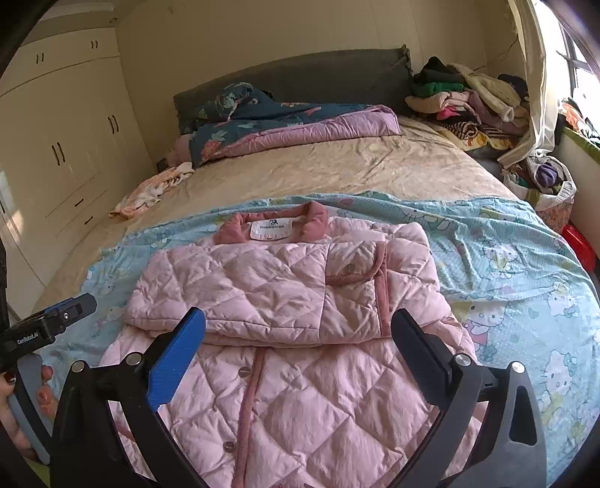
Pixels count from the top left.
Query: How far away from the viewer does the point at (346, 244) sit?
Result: Around 316 mm.
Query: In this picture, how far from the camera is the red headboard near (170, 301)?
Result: This image doesn't seem to have a red headboard in it.
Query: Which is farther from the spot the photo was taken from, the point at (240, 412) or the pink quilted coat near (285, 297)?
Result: The pink quilted coat near (285, 297).
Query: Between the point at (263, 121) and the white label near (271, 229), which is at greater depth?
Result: The point at (263, 121).
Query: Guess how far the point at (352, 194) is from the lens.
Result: Around 566 mm.
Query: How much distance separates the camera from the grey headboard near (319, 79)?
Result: Around 1466 mm.
